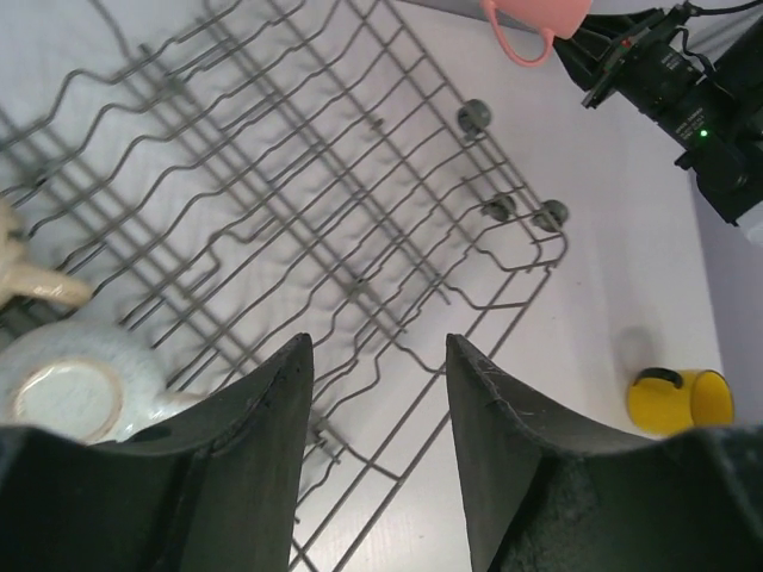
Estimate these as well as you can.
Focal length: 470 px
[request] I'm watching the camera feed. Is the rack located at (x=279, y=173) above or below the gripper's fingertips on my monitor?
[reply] Above.
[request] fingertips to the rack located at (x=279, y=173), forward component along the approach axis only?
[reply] Approximately 26.2 centimeters.
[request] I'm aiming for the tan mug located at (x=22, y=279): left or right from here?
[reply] Left.
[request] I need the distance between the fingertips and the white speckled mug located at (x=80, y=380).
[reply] Approximately 19.9 centimeters.
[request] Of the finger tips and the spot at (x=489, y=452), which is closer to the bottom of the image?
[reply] The spot at (x=489, y=452).
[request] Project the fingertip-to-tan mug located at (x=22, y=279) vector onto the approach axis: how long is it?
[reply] Approximately 9.3 centimeters.
